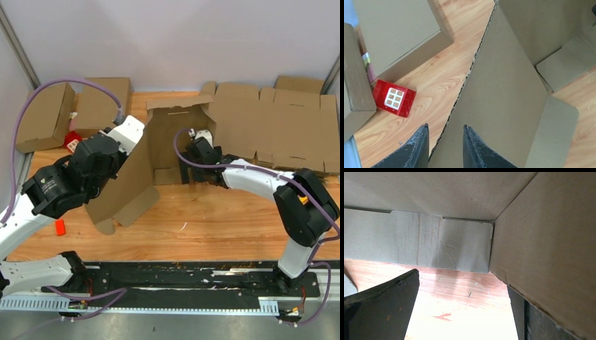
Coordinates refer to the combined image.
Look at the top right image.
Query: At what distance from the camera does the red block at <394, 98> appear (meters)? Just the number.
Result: 0.550
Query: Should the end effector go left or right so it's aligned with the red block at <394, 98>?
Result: left
